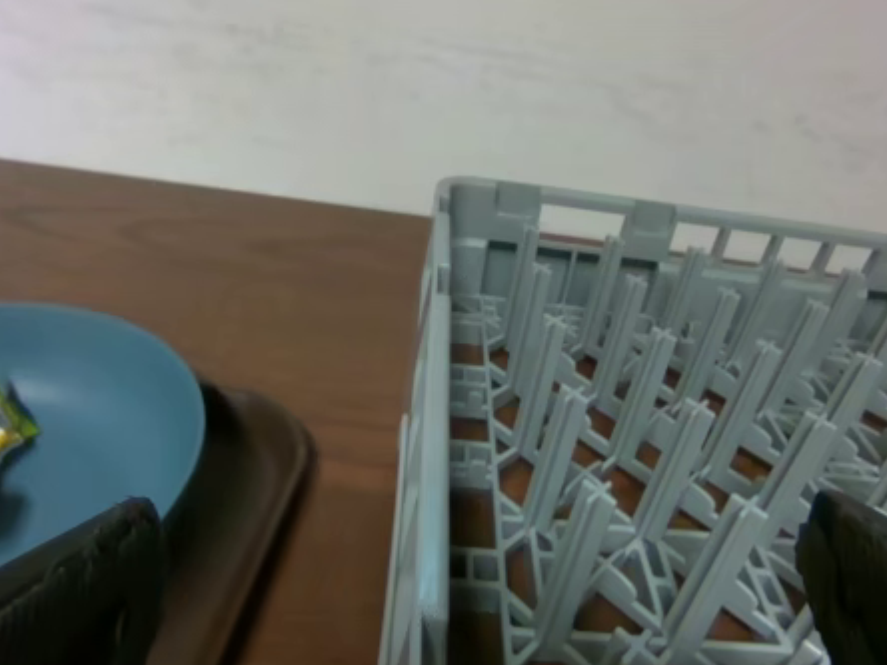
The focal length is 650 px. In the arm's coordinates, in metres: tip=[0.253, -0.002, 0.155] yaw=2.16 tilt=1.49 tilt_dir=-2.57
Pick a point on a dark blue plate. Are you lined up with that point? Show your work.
Dark blue plate: at (104, 386)
Going straight down, the gripper lands: below the image
Error right in the image ≈ -0.167 m
Error up in the image ≈ 0.195 m
Image right, in the arm's axes = (cos(yaw), sin(yaw)) = (cos(2.16), sin(2.16)) = (-0.556, 0.831)
Image up, in the arm's axes = (-sin(yaw), cos(yaw)) = (-0.831, -0.556)
Move = error right × image right + error up × image up = -0.167 × (-0.556, 0.831) + 0.195 × (-0.831, -0.556) = (-0.069, -0.247) m
Target = tip + move = (0.253, -0.002) + (-0.069, -0.247) = (0.184, -0.249) m
Length of the move = √((-0.069)² + (-0.247)²) = 0.256 m
Lined up (within 0.02 m)? 0.256 ≥ 0.02, so no
